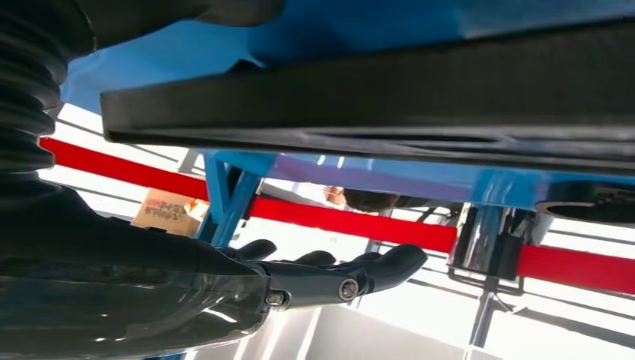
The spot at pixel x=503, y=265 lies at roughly 19.5 inches from the camera.
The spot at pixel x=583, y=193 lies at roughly 10.4 inches from the camera.
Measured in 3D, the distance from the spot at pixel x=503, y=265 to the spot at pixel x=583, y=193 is 10.6 inches.
